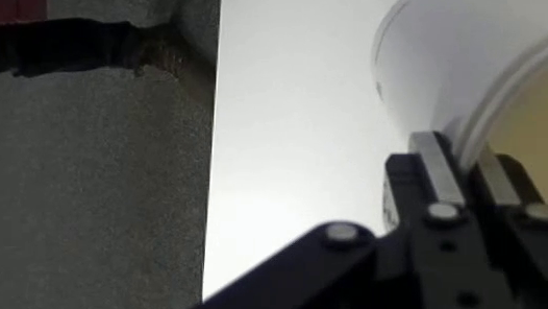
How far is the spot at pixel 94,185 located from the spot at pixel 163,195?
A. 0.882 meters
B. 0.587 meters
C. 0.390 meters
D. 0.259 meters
C.
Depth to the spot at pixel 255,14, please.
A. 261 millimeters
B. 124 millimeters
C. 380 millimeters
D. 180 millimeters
C.
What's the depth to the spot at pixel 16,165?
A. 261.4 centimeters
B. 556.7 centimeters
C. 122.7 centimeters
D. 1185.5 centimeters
A.
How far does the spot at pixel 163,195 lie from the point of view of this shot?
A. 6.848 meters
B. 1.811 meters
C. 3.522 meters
B.
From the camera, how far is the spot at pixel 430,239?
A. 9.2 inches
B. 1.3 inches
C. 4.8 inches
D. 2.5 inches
C.
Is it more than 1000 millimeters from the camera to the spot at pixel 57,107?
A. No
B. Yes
B.
